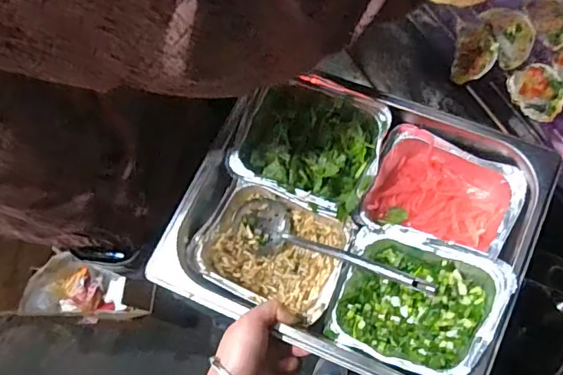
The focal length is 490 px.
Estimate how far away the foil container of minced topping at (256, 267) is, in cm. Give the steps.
Edges: (199, 229), (337, 288)
True span: about 15.1 cm
Span in the image = sqrt((337 - 199)^2 + (288 - 229)^2) = 150 px
Depth = focal length * true span / span in the image = 490 * 15.1 / 150 = 49.3 cm
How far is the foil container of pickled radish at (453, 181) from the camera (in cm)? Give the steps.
Edges: (378, 168), (513, 224)
True span: about 14.8 cm
Span in the image = sqrt((513 - 378)^2 + (224 - 168)^2) = 146 px
Depth = focal length * true span / span in the image = 490 * 14.8 / 146 = 49.7 cm
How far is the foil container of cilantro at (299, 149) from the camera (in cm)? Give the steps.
Edges: (245, 115), (376, 170)
True span: about 14.8 cm
Span in the image = sqrt((376 - 245)^2 + (170 - 115)^2) = 142 px
Depth = focal length * true span / span in the image = 490 * 14.8 / 142 = 51.1 cm
